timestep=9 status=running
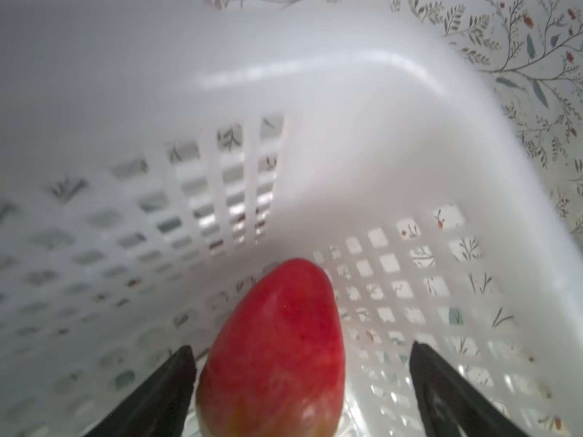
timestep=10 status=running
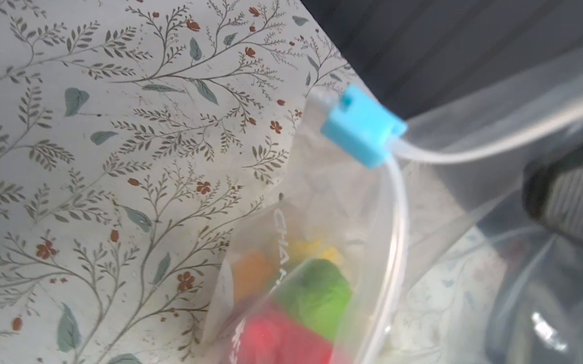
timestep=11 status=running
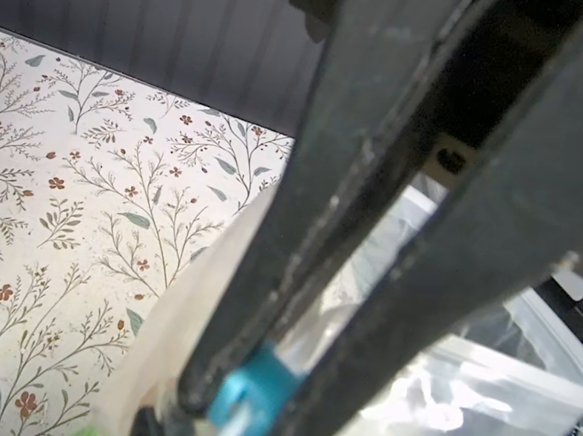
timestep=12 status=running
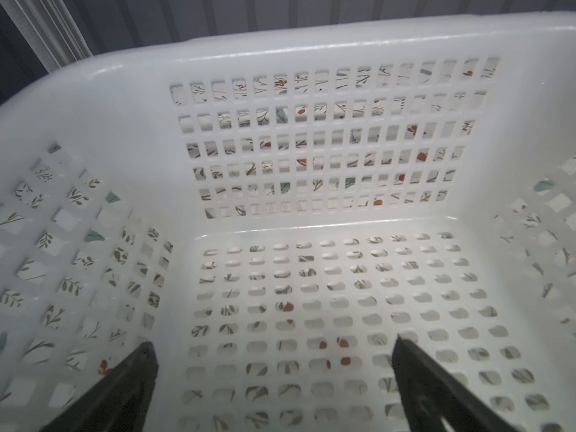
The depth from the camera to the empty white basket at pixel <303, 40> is 132 mm.
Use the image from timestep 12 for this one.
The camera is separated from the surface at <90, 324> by 122 mm.
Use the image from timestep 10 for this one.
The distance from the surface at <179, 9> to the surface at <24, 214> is 285 mm.
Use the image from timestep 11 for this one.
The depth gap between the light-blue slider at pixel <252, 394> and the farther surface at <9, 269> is 322 mm.
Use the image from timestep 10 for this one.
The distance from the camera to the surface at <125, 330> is 252 mm.
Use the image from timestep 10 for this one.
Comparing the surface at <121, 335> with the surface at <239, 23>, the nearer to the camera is the surface at <121, 335>.
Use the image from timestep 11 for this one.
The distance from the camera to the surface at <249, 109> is 725 mm.
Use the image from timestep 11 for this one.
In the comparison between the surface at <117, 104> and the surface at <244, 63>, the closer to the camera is the surface at <117, 104>.
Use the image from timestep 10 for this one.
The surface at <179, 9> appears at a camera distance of 425 mm.
